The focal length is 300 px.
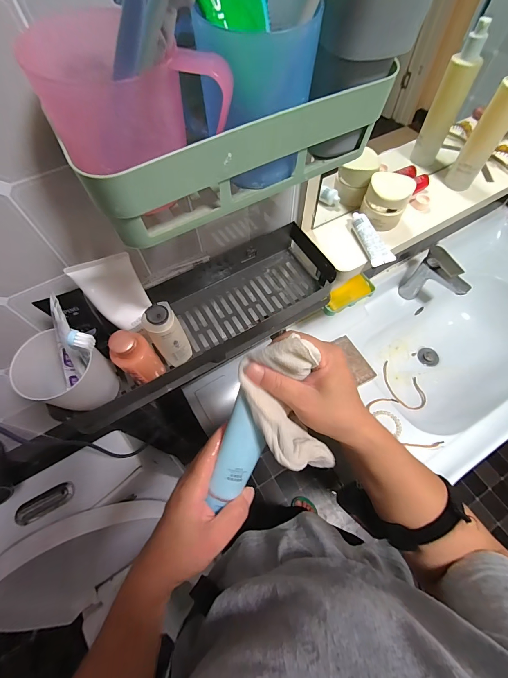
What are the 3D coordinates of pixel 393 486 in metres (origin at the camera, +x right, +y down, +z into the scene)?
(0.138, 0.146, 0.295)

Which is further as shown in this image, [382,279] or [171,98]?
[382,279]

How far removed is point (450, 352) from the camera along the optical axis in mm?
940

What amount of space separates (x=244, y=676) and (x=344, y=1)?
1.581 ft

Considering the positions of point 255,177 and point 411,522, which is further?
point 411,522

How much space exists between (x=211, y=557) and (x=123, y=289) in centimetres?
28.2

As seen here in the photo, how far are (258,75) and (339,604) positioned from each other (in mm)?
404

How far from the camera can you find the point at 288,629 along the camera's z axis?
262 mm

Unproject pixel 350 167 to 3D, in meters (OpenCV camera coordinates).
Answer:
(0.152, -0.270, 0.469)

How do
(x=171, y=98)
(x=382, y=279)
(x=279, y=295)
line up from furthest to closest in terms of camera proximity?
(x=382, y=279), (x=279, y=295), (x=171, y=98)

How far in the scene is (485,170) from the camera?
1.751 ft

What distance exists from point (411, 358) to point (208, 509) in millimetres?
834

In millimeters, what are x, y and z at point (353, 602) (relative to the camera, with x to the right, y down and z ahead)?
(84, 222, 251)

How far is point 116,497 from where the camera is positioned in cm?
63.2

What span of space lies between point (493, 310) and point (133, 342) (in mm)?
1035

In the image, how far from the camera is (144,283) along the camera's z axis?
1.301 feet

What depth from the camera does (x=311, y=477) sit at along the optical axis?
131.7cm

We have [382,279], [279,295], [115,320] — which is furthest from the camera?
[382,279]

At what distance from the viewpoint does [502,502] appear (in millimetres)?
1231

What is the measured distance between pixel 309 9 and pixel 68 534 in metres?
0.726

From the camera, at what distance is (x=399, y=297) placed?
88.2 cm

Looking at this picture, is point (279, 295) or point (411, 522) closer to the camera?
point (411, 522)

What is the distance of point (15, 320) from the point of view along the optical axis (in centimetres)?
33.7
